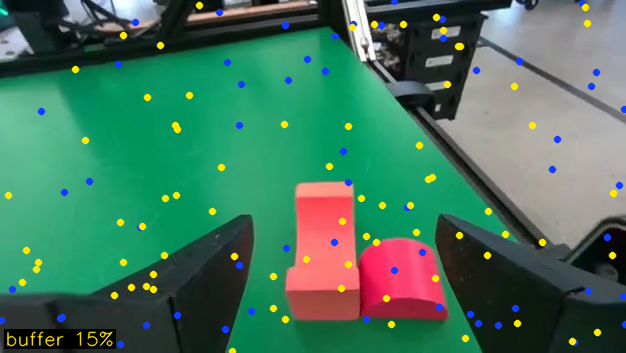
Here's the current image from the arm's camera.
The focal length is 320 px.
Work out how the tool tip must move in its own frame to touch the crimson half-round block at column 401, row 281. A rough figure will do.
Right by 26 millimeters, down by 30 millimeters, forward by 14 millimeters.
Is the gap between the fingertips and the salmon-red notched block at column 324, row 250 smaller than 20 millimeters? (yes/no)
No.
